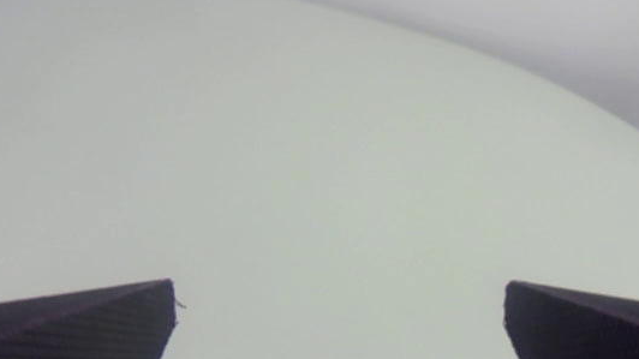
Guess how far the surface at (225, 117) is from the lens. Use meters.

About 0.403 m.

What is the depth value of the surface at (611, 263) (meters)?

About 0.369 m.

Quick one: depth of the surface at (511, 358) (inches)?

About 11.3 in.

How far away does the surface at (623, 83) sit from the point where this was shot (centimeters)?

About 61.7 cm.

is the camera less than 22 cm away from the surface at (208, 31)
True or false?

False.

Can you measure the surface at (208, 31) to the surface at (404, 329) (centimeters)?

About 34.3 cm.

